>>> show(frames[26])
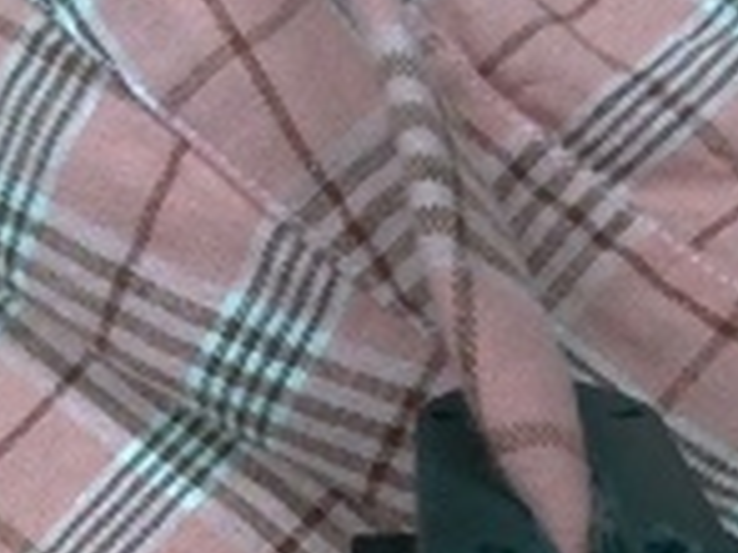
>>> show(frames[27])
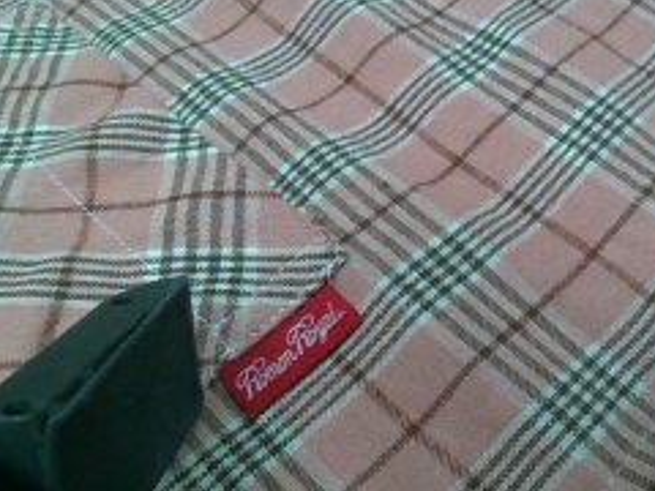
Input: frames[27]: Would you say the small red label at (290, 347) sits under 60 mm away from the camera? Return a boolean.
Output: False
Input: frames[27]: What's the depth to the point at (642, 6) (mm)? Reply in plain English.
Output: The point at (642, 6) lies at roughly 131 mm from the camera.
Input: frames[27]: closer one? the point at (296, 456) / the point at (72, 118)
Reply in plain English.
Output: The nearer to the camera, of the point at (296, 456) and the point at (72, 118), is the point at (296, 456).
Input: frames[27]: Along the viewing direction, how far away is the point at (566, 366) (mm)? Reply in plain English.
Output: In camera coordinates, the point at (566, 366) has a depth of 92 mm.
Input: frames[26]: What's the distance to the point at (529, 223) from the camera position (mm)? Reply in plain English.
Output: The depth of the point at (529, 223) is 120 mm.
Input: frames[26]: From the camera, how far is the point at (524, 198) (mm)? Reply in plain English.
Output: The picture puts the point at (524, 198) at a depth of 122 mm.
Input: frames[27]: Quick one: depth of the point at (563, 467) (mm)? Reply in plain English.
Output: Relative to the camera, the point at (563, 467) sits at a depth of 84 mm.
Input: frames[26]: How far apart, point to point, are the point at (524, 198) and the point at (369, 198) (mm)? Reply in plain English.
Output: The point at (524, 198) and the point at (369, 198) are 17 mm apart.
